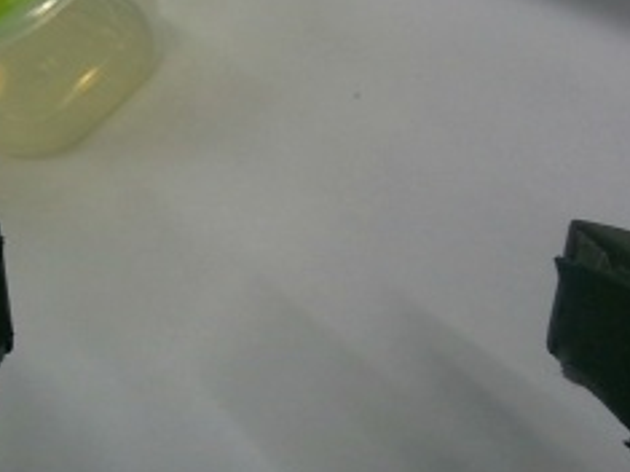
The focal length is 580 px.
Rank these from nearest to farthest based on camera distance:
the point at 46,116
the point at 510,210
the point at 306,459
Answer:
the point at 306,459 < the point at 510,210 < the point at 46,116

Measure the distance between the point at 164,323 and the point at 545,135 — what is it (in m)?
0.11

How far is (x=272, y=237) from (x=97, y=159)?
58mm

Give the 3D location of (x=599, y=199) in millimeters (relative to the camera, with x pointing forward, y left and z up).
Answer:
(148, -66, 9)

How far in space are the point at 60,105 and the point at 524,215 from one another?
0.14 metres

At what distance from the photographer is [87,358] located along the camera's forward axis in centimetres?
13.6

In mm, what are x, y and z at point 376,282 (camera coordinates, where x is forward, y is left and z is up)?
(142, -14, -11)

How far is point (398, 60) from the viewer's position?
17.1cm

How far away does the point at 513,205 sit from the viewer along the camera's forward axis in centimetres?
14.9

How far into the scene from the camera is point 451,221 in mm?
148

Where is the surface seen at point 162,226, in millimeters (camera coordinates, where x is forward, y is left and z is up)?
(151, 41, 2)

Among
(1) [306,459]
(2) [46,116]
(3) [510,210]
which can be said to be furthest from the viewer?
(2) [46,116]

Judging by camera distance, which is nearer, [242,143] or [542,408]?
[542,408]

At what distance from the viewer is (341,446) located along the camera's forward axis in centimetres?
12.6

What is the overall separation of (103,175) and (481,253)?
10.2 cm

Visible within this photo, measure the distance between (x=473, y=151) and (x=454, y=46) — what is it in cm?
3.6

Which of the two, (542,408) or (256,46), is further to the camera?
(256,46)

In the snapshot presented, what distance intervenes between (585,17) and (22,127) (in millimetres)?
168

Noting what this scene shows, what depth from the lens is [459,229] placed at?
14.7cm

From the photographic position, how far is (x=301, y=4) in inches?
7.21

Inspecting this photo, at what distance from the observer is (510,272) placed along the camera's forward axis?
0.14m

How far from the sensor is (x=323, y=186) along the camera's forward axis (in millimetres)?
154

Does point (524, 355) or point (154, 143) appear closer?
point (524, 355)
